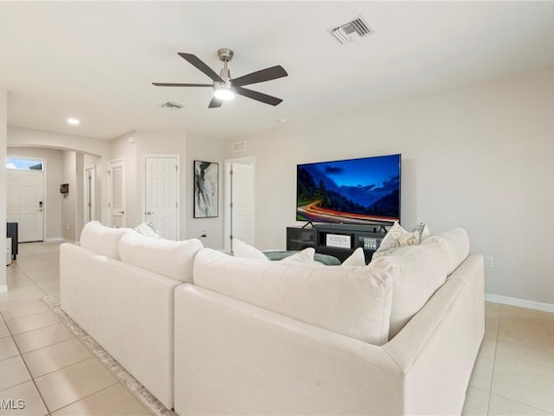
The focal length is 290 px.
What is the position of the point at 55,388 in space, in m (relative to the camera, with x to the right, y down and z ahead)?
(-1.32, 1.07, 1.68)

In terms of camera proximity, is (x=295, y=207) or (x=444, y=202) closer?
(x=444, y=202)

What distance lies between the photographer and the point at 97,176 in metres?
6.50

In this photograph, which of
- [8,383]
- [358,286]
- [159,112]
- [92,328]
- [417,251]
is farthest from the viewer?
[159,112]

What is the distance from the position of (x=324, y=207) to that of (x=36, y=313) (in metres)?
3.70

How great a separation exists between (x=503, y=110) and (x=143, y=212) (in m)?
5.64

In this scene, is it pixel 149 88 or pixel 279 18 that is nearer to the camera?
pixel 279 18

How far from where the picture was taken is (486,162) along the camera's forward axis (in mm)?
3315

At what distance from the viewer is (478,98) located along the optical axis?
336 centimetres

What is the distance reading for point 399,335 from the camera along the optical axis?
3.04 ft

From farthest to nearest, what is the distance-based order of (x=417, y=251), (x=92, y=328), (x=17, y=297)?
(x=17, y=297)
(x=92, y=328)
(x=417, y=251)

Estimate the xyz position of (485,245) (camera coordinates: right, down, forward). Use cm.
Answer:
(236, 43, 334)

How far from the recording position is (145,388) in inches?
65.1

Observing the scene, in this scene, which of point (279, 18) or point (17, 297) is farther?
point (17, 297)

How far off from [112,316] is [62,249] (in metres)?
1.29

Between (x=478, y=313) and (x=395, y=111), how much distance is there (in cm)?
278

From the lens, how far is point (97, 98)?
3.79 m

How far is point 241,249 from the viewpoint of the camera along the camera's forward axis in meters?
1.63

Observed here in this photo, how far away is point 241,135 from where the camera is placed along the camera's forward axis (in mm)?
5910

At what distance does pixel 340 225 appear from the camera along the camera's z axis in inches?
168

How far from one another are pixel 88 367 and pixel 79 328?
678 mm

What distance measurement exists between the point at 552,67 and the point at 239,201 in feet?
17.2

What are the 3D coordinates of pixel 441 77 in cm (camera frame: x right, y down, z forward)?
(181, -144, 322)
